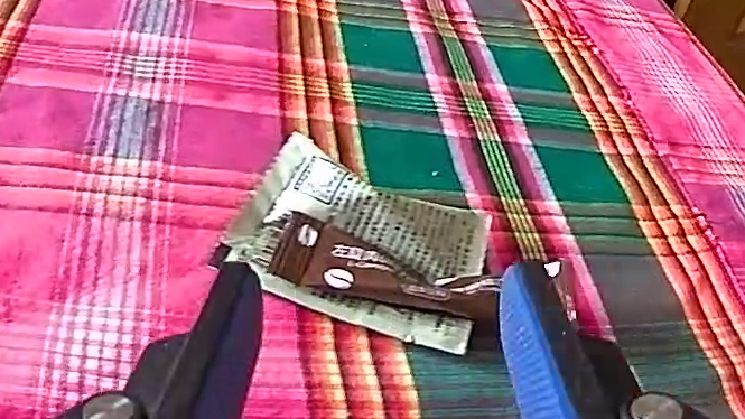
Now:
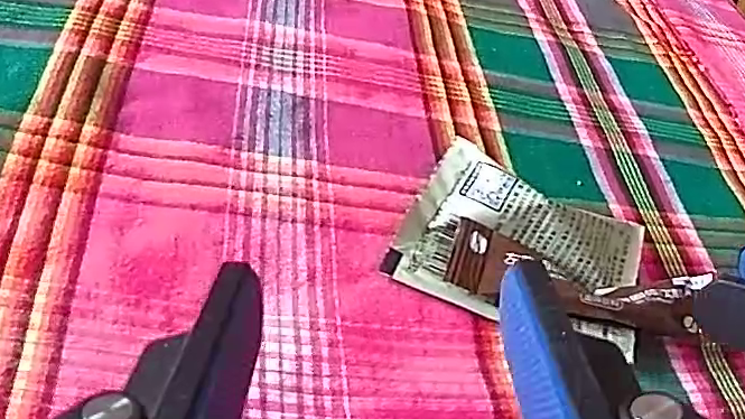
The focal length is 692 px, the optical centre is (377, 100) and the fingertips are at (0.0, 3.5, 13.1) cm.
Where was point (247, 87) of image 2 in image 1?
[105, 95]
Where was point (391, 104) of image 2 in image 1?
[246, 104]
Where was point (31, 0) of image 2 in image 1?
out of view
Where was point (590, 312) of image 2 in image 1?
[419, 303]
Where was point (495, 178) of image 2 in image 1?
[327, 172]
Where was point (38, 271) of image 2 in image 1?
out of view
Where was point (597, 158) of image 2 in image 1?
[461, 148]
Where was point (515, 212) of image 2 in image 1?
[345, 204]
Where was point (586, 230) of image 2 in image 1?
[421, 221]
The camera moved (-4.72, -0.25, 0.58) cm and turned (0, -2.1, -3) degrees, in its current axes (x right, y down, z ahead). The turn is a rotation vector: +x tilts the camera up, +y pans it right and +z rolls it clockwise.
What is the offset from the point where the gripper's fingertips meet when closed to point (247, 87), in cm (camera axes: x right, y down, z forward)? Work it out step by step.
Same point in image 1: (105, 95)
Lens distortion: too large to triangulate
Depth by eye: about 24.9 cm
Right of the camera = (x - centre x) * depth / focal length = (247 - 377) * 24.9 / 692 = -4.7 cm
Down from the camera = (y - centre y) * depth / focal length = (87 - 100) * 24.9 / 692 = -0.5 cm
Offset = (right, down, depth) - fingertips = (-4.7, -0.5, 24.9) - (0.0, 3.5, 13.1) = (-4.7, -4.0, 11.8) cm
If I closed now, would that point be between the fingertips? no
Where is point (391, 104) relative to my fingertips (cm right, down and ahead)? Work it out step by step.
Same point in image 1: (246, 104)
Lens distortion: small
With the camera's turn undone = (246, 104) rotated by (0, 2.1, 3) degrees = (272, 98)
Disparity in x = 272 - 391 = -119 px
Pixels from centre = 272 - 377 = -105 px
Depth = (focal length * move right - pixels from centre * move ahead) / disparity = (692 * (-4.72) - (-105) * 0.58) / (-119) = (-3266.24 - (-60.9)) / (-119) = -3205.34 / (-119) = 26.9 cm
Right of the camera = (x - centre x) * depth / focal length = (391 - 377) * 26.9 / 692 = 0.5 cm
Down from the camera = (y - centre y) * depth / focal length = (104 - 100) * 26.9 / 692 = 0.2 cm
Offset = (right, down, depth) - fingertips = (0.5, 0.2, 26.9) - (0.0, 3.5, 13.1) = (0.5, -3.3, 13.8) cm
If I closed now, would that point be between the fingertips? no
